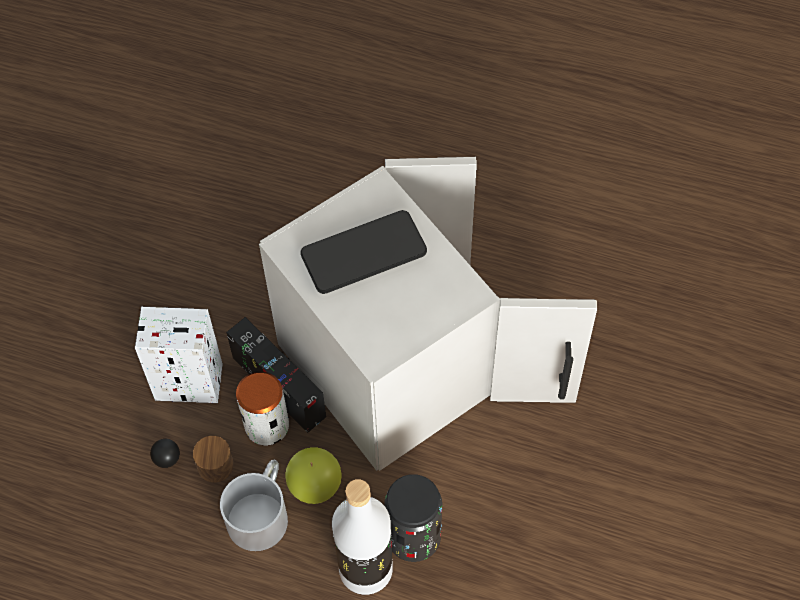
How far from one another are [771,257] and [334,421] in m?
0.739

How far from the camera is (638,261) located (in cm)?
225.6

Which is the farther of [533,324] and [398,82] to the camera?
[398,82]

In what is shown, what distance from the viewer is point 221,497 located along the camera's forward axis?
199.2 centimetres

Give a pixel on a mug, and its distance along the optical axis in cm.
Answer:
[255,509], 206.0 cm

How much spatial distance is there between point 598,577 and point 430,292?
480 mm

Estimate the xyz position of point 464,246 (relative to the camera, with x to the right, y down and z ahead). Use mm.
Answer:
(98, -82, 2183)

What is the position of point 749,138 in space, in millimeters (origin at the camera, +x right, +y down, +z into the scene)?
(579, -267, 2366)

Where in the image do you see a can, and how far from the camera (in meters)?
[262,408], 2.007 meters

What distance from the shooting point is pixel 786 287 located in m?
2.230

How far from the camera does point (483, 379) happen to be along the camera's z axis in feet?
6.813

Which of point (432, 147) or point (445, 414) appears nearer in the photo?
point (445, 414)

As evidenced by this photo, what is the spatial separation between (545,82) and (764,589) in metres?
0.923

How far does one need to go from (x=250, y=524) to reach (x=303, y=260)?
40.8cm

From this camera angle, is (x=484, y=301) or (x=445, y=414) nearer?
(x=484, y=301)

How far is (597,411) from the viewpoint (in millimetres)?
2132

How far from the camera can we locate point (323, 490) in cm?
201.6

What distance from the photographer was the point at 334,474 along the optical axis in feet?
6.640

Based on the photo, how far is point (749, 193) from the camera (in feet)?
7.593
